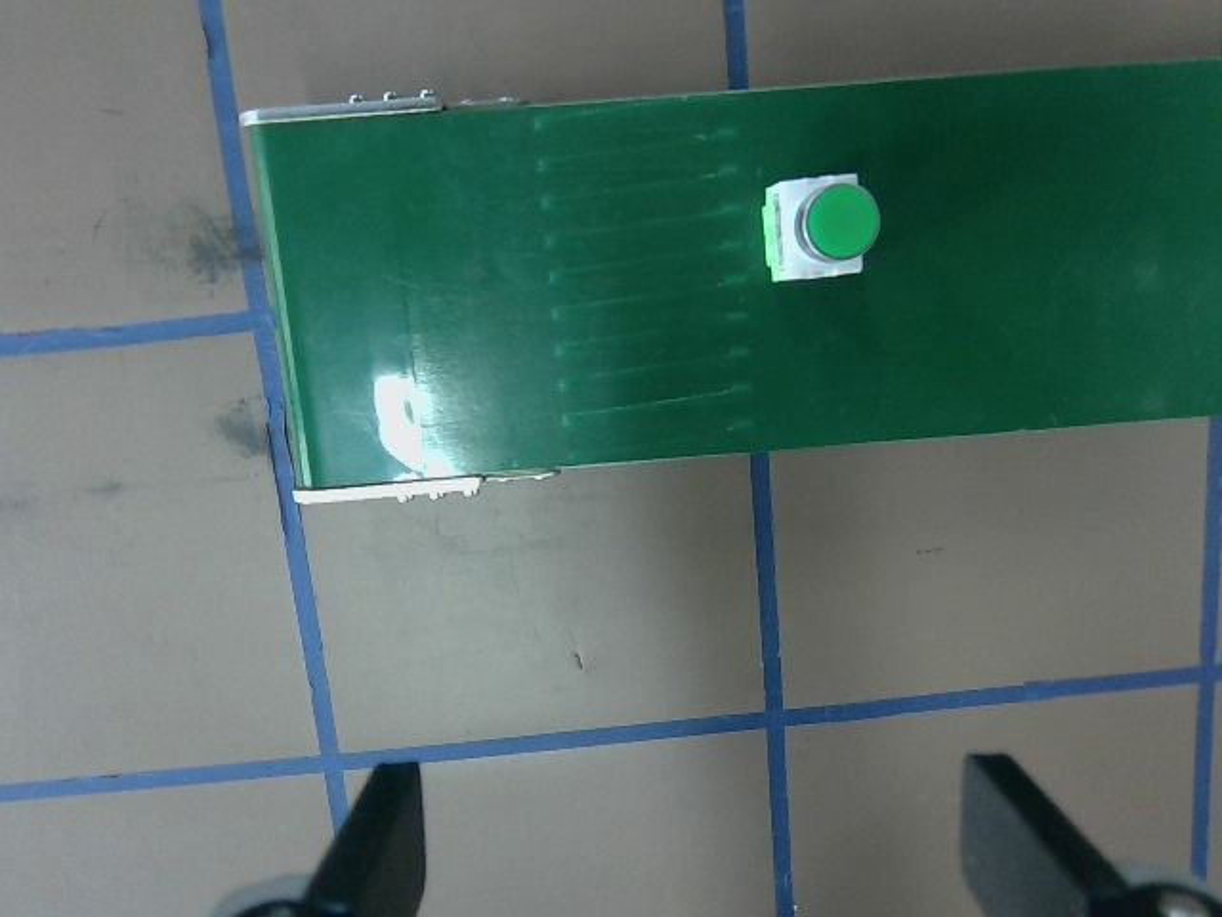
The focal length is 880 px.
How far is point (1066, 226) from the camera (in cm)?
38.0
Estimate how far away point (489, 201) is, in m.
0.373
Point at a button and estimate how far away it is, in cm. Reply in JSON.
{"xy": [827, 226], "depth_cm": 34.8}
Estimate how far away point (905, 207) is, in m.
0.377
